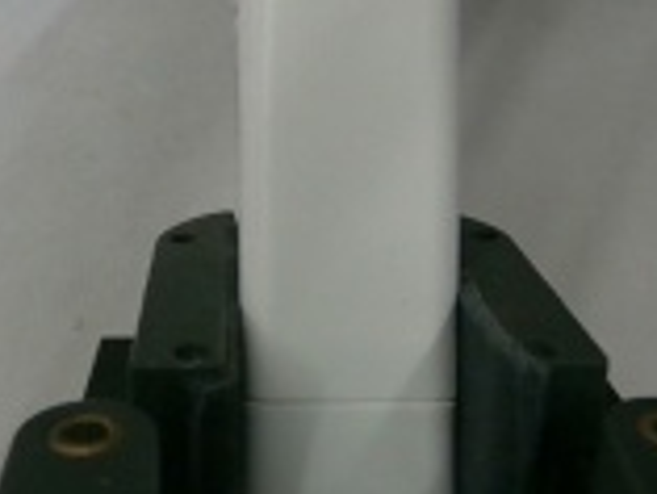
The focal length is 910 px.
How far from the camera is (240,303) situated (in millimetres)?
83

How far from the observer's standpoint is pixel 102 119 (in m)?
0.159

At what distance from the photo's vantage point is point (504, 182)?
0.490ft

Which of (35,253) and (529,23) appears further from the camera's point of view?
(529,23)

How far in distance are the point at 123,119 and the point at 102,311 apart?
39 millimetres

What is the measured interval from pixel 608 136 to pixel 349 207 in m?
0.087

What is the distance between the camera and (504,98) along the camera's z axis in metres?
0.159

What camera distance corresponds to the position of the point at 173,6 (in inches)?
6.84

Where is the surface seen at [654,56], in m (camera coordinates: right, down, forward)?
(0.056, -0.033, 0.162)

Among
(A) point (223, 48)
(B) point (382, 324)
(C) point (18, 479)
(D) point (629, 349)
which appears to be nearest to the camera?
(C) point (18, 479)

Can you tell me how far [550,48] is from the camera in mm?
164

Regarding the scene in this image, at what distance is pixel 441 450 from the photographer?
0.083 meters

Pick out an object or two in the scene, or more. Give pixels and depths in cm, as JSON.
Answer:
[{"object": "white tube", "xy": [341, 165], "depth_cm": 7.9}]

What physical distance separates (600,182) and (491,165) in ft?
0.056

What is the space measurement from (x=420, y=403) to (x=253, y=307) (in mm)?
17

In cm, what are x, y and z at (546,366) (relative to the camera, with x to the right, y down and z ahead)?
(1.6, 0.9, 7.0)

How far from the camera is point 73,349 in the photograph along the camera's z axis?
13.5cm

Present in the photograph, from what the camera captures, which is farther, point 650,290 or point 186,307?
point 650,290
